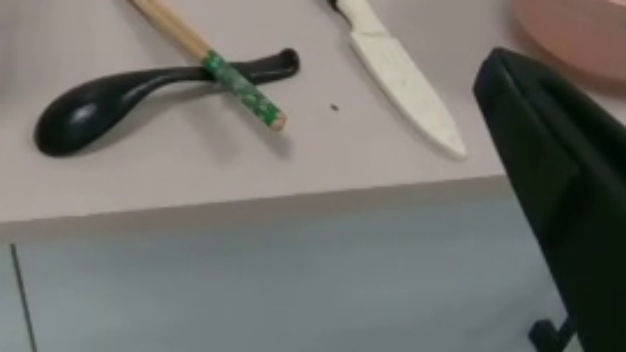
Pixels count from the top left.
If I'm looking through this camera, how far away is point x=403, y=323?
0.541 metres
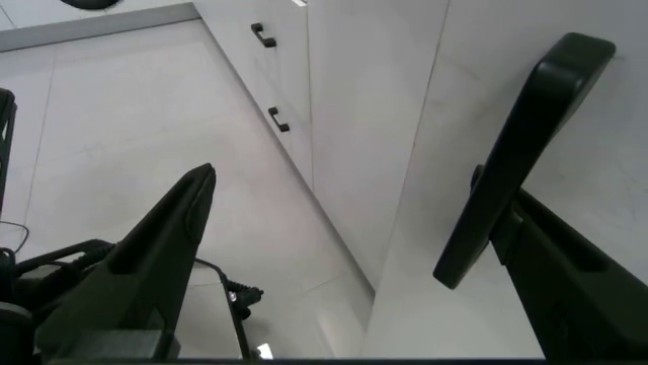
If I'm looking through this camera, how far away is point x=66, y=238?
0.893 metres
